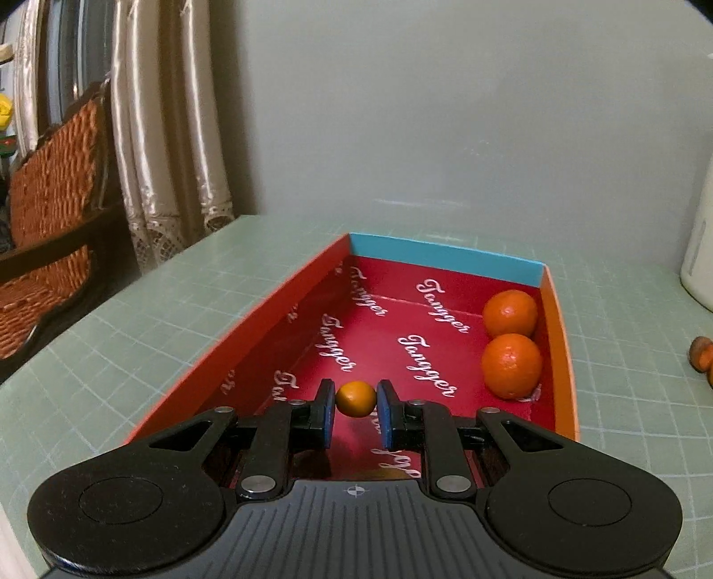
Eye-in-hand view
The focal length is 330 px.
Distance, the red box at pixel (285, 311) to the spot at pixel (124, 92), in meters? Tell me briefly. My estimate is 0.556 m.
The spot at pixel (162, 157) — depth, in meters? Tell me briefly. I'd estimate 0.466 m.
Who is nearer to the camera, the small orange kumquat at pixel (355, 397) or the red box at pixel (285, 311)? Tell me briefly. The nearer one is the small orange kumquat.
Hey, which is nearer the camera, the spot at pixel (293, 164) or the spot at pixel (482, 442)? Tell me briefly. The spot at pixel (482, 442), it seems.
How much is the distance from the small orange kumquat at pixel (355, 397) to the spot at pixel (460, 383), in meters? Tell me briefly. I get 0.099 m.
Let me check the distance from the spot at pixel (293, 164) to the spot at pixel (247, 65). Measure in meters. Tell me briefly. Straight line: 0.221 m.
